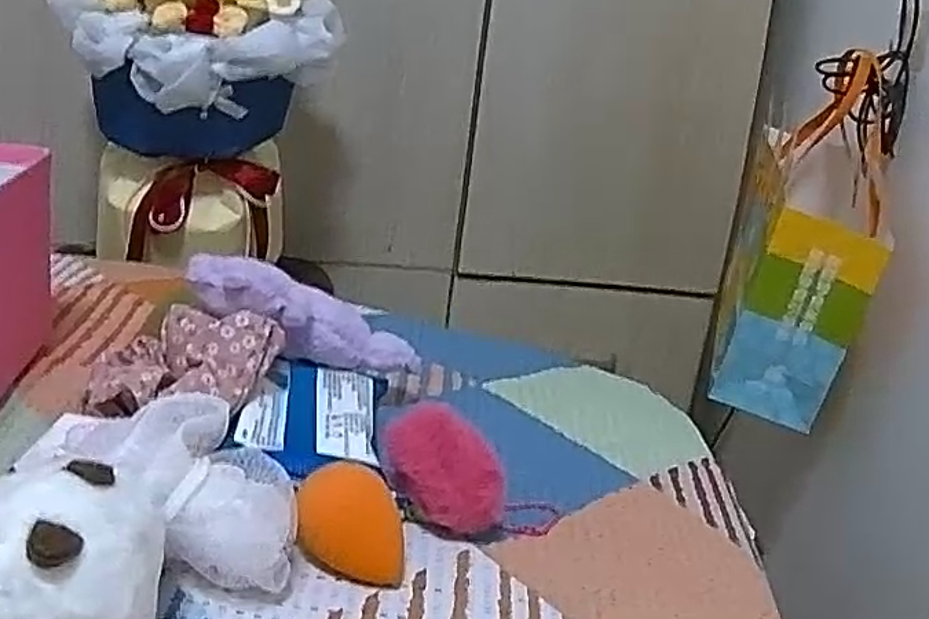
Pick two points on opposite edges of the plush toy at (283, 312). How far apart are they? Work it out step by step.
Real size ≈ 12.0 cm
Edge pixels: (188, 265), (398, 370)
Size in the image = √((398 - 188)² + (370 - 265)²) = 235 px
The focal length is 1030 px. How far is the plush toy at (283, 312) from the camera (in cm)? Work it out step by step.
Distance = focal length × real size / size in the image = 1030 × 12.0 / 235 = 52.6 cm
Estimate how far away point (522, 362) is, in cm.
64.7
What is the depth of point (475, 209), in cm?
122.2
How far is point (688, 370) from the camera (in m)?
1.347
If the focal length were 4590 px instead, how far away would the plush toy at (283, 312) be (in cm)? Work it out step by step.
Distance = focal length × real size / size in the image = 4590 × 12.0 / 235 = 234.4 cm
